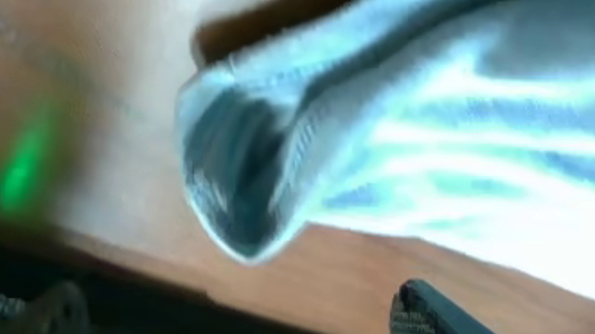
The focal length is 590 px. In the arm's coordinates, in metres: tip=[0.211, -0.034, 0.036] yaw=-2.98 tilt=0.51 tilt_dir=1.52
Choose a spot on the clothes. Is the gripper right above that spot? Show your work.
Clothes: pixel (254, 169)
Where the gripper would land: (262, 93)
Error right in the picture ≈ 0.000 m
Error up in the picture ≈ -0.016 m
Picture right, in the arm's axes = (cos(yaw), sin(yaw)) = (cos(-2.98), sin(-2.98)) = (-0.987, -0.161)
Picture up, in the arm's axes = (-sin(yaw), cos(yaw)) = (0.161, -0.987)
Move = error right × picture right + error up × picture up = 0.000 × (-0.987, -0.161) + (-0.016) × (0.161, -0.987) = (-0.003, 0.016) m
Goal = tip + move = (0.211, -0.034) + (-0.003, 0.016) = (0.208, -0.018) m
Distance to move = √((-0.003)² + 0.016²) = 0.016 m
Lined up (within 0.02 m)? 0.016 < 0.02, so yes
